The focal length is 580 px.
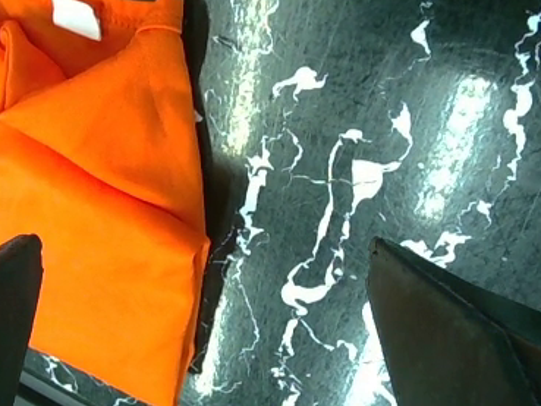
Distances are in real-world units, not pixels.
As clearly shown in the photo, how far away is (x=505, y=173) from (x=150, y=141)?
140 mm

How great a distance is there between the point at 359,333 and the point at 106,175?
0.14 metres

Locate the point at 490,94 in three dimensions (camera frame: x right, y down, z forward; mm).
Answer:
(77, -38, 208)

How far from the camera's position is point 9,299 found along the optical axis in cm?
12.0

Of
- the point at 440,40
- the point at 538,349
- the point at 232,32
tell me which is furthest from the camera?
the point at 232,32

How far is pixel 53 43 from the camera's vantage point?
258 mm

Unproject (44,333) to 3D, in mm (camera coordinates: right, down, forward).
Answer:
(-133, 77, 328)

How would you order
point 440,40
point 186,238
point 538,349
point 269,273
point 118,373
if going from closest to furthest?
1. point 538,349
2. point 440,40
3. point 186,238
4. point 269,273
5. point 118,373

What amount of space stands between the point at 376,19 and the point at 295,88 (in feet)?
0.14

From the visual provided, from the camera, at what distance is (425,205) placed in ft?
0.79

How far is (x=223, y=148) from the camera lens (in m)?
0.26

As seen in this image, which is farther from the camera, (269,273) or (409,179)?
(269,273)

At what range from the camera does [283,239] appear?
0.27 meters

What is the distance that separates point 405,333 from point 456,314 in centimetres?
2.6

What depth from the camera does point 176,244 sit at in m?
0.25

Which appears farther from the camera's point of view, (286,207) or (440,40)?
(286,207)

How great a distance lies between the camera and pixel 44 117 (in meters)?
0.22

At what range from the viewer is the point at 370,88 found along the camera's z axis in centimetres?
22.2

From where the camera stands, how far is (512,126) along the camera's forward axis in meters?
0.21

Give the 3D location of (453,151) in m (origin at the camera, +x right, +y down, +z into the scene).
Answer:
(0.068, -0.020, 0.224)

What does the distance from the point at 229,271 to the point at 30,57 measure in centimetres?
14.2

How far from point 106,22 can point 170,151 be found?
0.06 metres

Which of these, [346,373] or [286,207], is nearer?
[286,207]
